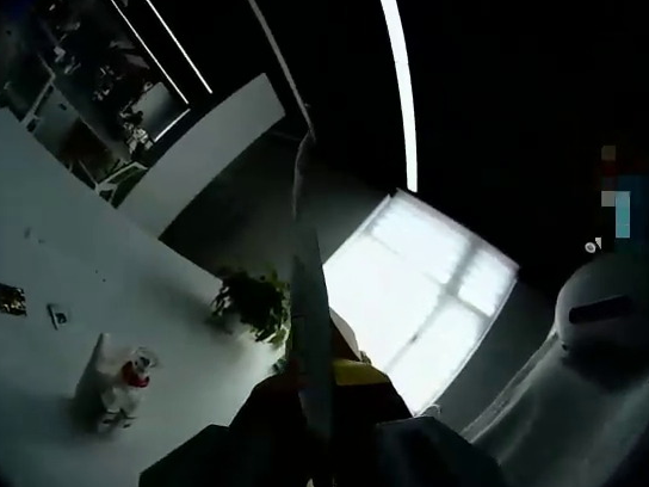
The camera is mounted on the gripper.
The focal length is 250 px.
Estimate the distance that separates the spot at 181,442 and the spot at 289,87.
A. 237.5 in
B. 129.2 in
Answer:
B
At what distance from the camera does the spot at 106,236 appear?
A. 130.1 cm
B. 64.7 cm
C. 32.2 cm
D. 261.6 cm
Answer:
B
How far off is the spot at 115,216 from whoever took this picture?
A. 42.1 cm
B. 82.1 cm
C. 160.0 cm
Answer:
B
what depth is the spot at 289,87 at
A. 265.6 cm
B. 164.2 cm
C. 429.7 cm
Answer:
A
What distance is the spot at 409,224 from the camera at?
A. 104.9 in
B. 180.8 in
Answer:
A
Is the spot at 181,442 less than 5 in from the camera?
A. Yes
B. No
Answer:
B
